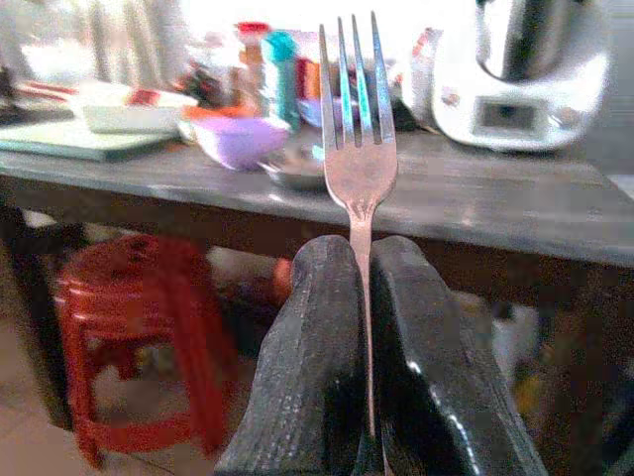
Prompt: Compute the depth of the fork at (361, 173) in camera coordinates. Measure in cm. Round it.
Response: 12 centimeters, roughly.

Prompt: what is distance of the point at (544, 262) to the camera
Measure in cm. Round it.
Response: Depth: 41 centimeters.

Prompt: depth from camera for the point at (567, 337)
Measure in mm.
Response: About 462 millimeters from the camera.

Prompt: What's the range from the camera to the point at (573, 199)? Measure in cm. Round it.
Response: The camera is 51 centimeters from the point at (573, 199).

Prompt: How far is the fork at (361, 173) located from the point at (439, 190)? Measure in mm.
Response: roughly 438 millimeters

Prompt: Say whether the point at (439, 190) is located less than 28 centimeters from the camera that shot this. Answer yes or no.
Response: no

